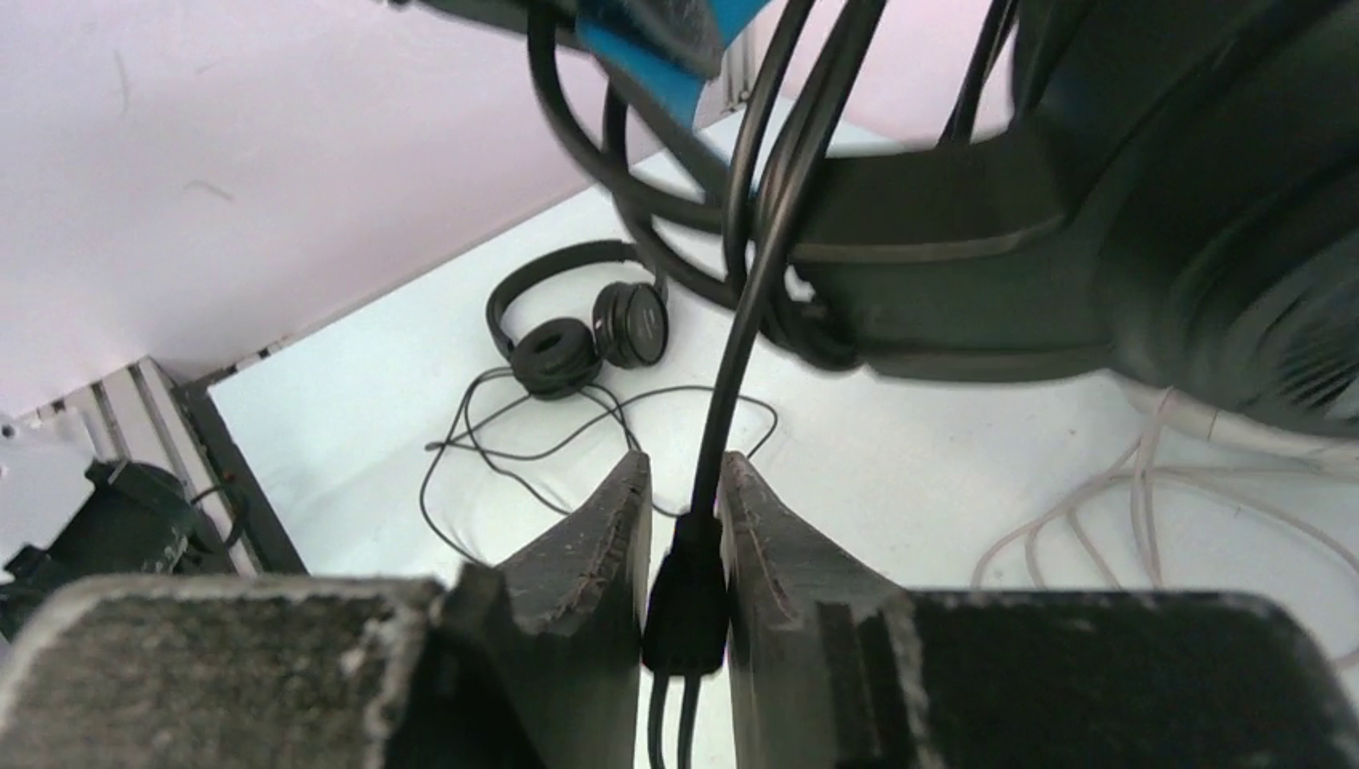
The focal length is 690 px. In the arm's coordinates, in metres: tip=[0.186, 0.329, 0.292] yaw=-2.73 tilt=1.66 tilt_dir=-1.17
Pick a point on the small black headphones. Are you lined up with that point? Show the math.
Small black headphones: pixel (558, 356)
Spot straight below the gripper: below the picture
Offset right in the picture ≈ -0.117 m
Offset up in the picture ≈ 0.282 m
Picture right, in the arm's axes = (cos(yaw), sin(yaw)) = (cos(-2.73), sin(-2.73)) = (-0.916, -0.400)
Picture up, in the arm's axes = (-sin(yaw), cos(yaw)) = (0.400, -0.916)
Move = offset right * picture right + offset up * picture up = -0.117 * (-0.916, -0.400) + 0.282 * (0.400, -0.916) = (0.220, -0.212) m
Target = tip + move = (0.186, 0.329) + (0.220, -0.212) = (0.406, 0.117) m
Length of the move = sqrt(0.220^2 + (-0.212)^2) = 0.306 m
Lined up (within 0.02 m)? 0.306 >= 0.02, so no
